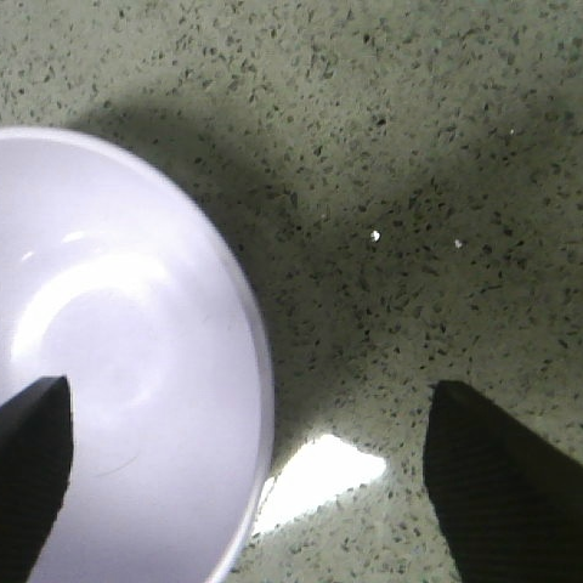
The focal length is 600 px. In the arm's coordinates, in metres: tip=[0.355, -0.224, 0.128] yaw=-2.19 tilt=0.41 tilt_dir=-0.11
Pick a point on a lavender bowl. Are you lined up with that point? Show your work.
Lavender bowl: at (49, 354)
Where the gripper would land: (276, 390)
Gap right in the picture ≈ -0.083 m
Gap up in the picture ≈ 0.001 m
Picture right, in the arm's axes = (cos(yaw), sin(yaw)) = (cos(-2.19), sin(-2.19)) = (-0.580, -0.814)
Picture up, in the arm's axes = (-sin(yaw), cos(yaw)) = (0.814, -0.580)
Move = gap right × picture right + gap up × picture up = -0.083 × (-0.580, -0.814) + 0.001 × (0.814, -0.580) = (0.049, 0.067) m
Target = tip + move = (0.355, -0.224) + (0.049, 0.067) = (0.404, -0.157) m
Distance to move = √(0.049² + 0.067²) = 0.083 m
Lined up (within 0.02 m)? 0.083 ≥ 0.02, so no
